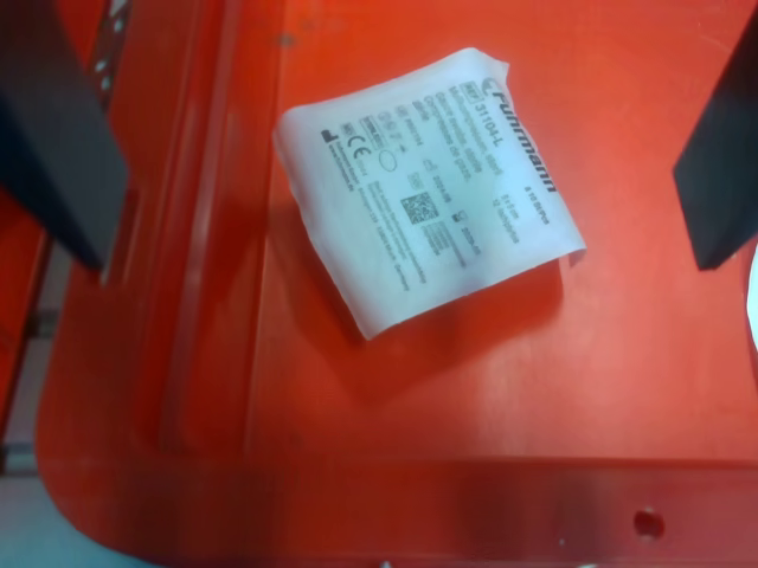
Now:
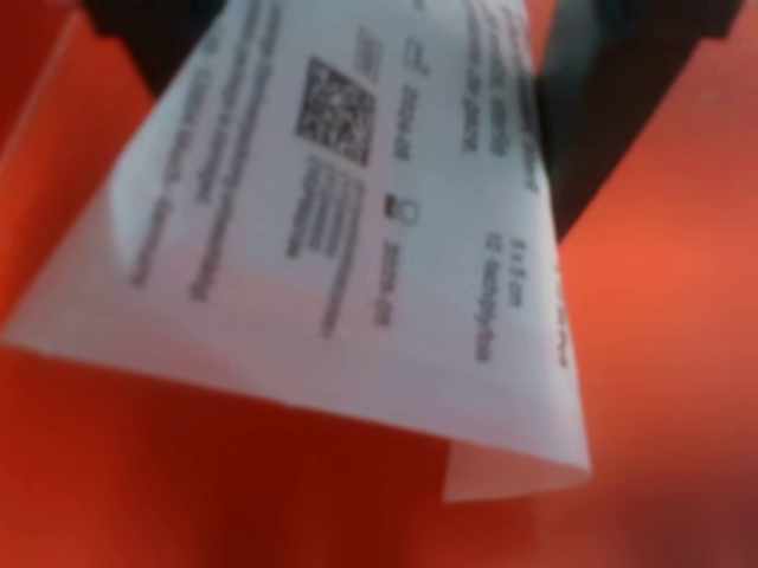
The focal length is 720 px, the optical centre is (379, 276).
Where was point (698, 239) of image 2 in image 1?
[618, 182]
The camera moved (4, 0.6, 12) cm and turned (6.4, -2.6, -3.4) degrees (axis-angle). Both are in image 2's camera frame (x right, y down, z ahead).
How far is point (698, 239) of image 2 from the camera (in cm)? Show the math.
Same point in image 1: (618, 182)
Lens distortion: small
Corrected for the turn = (618, 182) rotated by (-6.4, 2.6, 3.4) degrees = (656, 277)
Shift in x = 656 − 698 = -42 px
Pixels from centre = 656 − 379 = 277 px
Depth = (focal length × move right − pixels from centre × move ahead) ÷ shift = (720 × 4 − 277 × 12) ÷ (-42) = (2880 − 3324) ÷ (-42) = -444 ÷ (-42) = 10.6 cm
